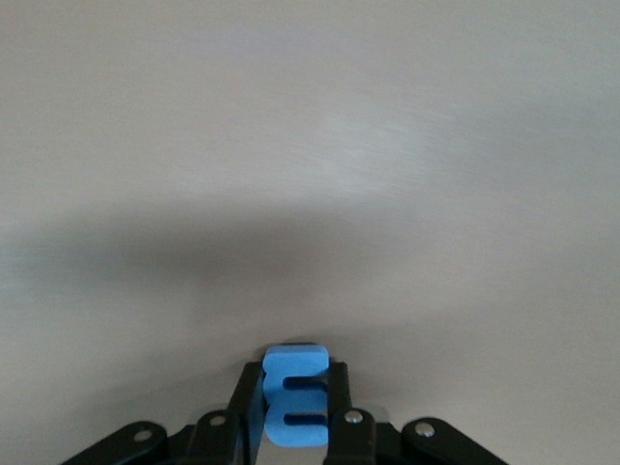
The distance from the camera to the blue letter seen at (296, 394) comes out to 14.8 centimeters.
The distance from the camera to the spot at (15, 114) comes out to 15.0 centimeters.
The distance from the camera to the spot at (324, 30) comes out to 15.6 centimeters.
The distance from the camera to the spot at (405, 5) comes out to 15.8 centimeters.
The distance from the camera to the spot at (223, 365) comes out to 15.8 centimeters.
